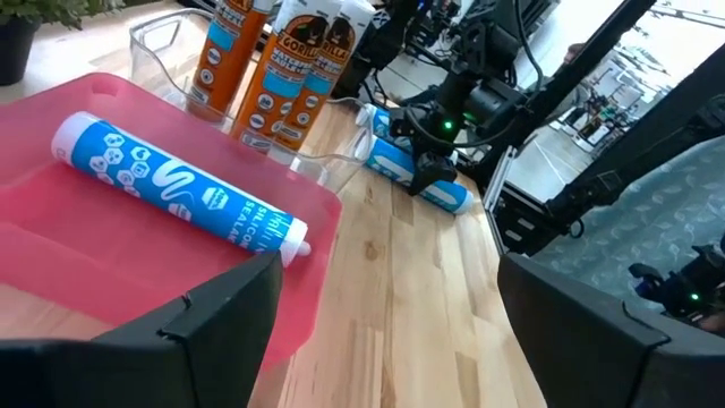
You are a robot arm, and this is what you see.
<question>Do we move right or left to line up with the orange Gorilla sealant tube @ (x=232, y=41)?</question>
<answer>That's left.</answer>
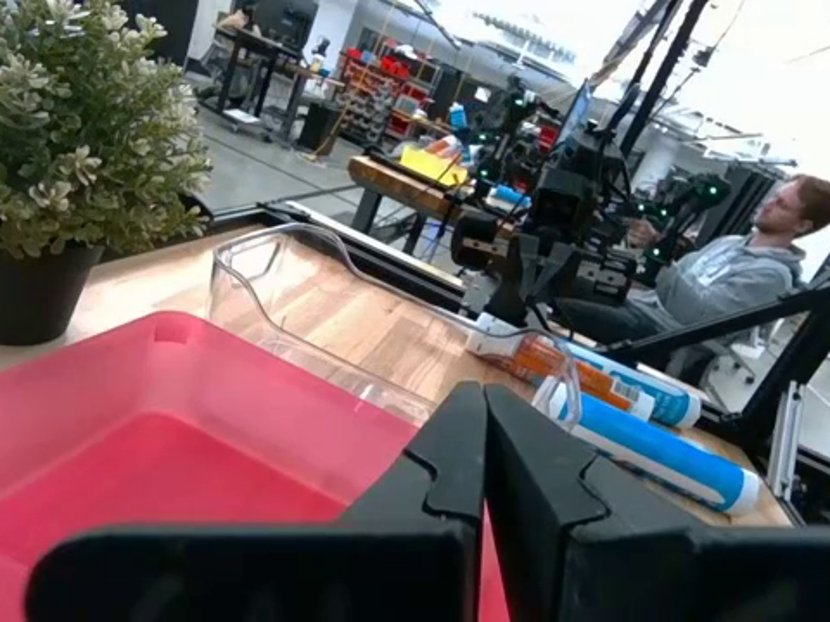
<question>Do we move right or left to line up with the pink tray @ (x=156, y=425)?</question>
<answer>That's left.</answer>
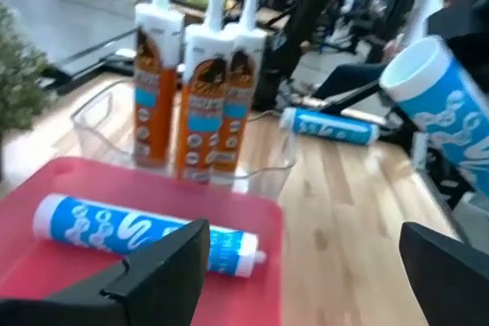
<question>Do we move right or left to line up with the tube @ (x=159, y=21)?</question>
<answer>That's left.</answer>
